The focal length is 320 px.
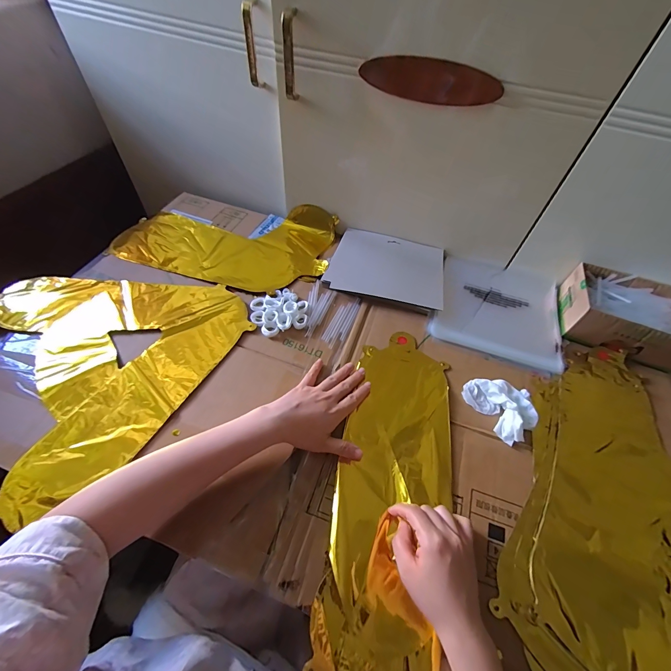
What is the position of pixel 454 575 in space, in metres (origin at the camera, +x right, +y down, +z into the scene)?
(0.111, 0.224, 0.302)

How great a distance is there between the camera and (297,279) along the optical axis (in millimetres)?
585

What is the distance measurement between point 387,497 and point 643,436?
38.1cm

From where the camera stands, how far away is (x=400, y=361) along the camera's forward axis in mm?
496

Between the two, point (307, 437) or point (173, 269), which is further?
point (173, 269)

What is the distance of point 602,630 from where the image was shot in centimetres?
32.7

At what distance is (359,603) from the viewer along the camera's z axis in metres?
0.325

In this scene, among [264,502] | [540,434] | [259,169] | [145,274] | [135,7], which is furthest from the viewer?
[259,169]

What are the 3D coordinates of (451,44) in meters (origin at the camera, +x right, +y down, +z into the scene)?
(0.375, -0.940, 1.043)

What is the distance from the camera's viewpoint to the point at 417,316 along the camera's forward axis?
55.1 cm

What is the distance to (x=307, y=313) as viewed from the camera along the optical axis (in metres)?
0.532

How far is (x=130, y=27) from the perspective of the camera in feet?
2.538

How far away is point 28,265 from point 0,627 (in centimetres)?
89.8

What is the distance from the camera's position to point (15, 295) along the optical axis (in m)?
0.521

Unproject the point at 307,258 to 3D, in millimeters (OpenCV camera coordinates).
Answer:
(-53, -148, 625)

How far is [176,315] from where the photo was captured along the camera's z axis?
1.675ft

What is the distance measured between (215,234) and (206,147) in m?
0.637

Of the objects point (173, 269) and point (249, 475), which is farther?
point (173, 269)

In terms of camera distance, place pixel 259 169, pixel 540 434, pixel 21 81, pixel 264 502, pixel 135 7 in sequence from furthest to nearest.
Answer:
pixel 259 169
pixel 135 7
pixel 21 81
pixel 540 434
pixel 264 502

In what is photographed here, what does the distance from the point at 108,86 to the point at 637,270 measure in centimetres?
119.5

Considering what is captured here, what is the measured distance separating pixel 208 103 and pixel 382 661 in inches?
53.06

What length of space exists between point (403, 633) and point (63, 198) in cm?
109.2

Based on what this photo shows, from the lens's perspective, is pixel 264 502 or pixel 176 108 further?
pixel 176 108
